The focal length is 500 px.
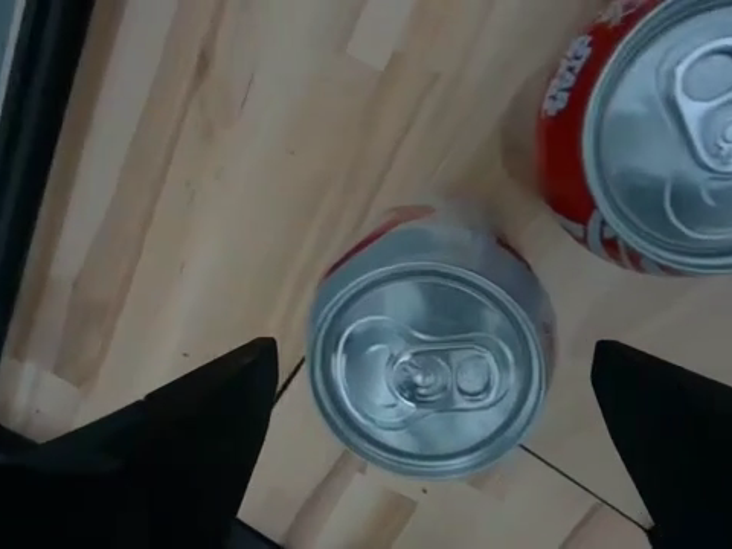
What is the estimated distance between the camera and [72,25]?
264 millimetres

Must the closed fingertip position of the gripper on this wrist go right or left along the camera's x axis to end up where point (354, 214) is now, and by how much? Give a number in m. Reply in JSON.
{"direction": "left", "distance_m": 0.023}

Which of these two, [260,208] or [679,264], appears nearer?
[679,264]

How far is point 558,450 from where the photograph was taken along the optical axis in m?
0.242

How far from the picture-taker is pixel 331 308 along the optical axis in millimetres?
117

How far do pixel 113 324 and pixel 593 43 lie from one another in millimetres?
312

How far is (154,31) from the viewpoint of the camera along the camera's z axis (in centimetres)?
26.7

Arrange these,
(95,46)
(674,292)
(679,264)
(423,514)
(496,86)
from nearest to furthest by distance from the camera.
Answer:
1. (679,264)
2. (674,292)
3. (496,86)
4. (95,46)
5. (423,514)

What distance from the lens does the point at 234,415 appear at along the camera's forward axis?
0.084 meters

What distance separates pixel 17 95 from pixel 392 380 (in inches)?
10.84

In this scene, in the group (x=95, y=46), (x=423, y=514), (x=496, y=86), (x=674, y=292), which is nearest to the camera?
(x=674, y=292)

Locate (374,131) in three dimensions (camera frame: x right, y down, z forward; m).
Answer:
(0.005, -0.075, 0.260)

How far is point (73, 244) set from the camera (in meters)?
0.310

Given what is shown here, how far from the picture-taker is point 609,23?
99 mm

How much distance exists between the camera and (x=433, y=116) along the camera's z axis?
253 millimetres

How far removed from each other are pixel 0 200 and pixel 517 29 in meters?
0.296

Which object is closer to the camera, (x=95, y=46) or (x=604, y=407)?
(x=604, y=407)

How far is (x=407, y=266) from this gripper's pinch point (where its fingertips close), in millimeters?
23

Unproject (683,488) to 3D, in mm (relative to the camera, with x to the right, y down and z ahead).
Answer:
(51, 35, 75)

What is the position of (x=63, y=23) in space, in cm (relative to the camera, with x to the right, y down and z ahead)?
(-15.4, -12.8, 26.0)

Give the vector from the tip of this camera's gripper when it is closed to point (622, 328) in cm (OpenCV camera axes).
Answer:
(10.2, 0.5, 11.2)

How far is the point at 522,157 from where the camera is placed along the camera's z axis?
0.250 meters

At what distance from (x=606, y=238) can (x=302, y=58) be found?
0.204 m

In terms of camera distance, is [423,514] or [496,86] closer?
[496,86]

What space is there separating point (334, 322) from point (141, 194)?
0.729 ft

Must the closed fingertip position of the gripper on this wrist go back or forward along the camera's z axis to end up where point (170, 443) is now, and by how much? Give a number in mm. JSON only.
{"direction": "back", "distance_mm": 42}

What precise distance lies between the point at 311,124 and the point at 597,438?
8.56 inches
